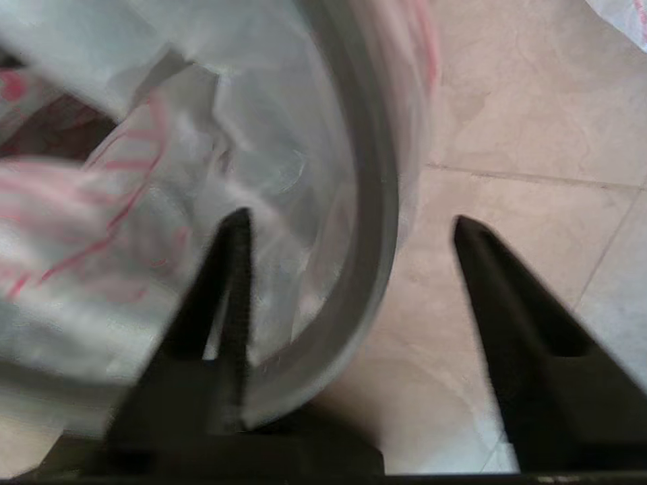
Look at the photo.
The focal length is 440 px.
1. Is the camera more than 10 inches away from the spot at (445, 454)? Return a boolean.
true
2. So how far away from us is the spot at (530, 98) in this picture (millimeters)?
About 383 millimeters.
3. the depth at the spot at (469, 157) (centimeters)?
It's 42.1 centimeters away.
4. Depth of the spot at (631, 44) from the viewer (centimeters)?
34.9 centimeters or so.
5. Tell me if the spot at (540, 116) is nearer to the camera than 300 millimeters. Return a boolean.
false
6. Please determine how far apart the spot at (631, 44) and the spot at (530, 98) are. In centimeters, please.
My estimate is 8.2 centimeters.
